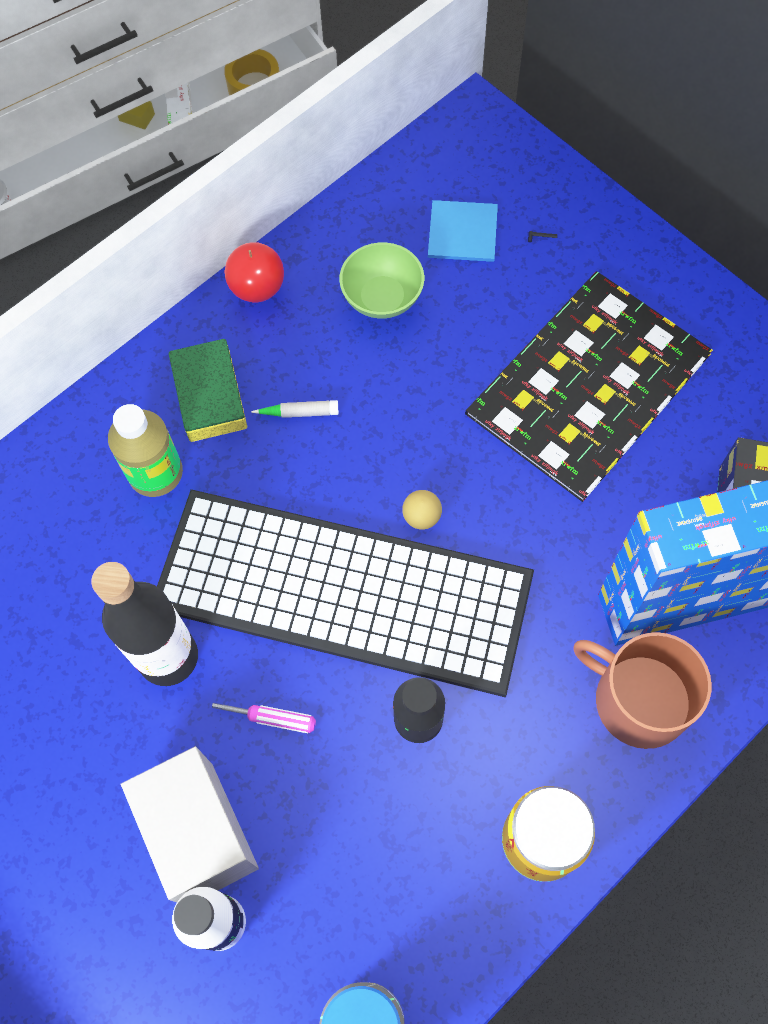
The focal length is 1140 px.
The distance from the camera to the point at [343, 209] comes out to one hundred thirty-one centimetres.
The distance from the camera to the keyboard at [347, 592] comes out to one hundred twelve centimetres.
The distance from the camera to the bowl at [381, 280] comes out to one hundred twenty-seven centimetres.
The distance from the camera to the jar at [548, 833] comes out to ninety-five centimetres.
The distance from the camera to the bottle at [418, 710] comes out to ninety-nine centimetres.
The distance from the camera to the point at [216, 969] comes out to one hundred centimetres.
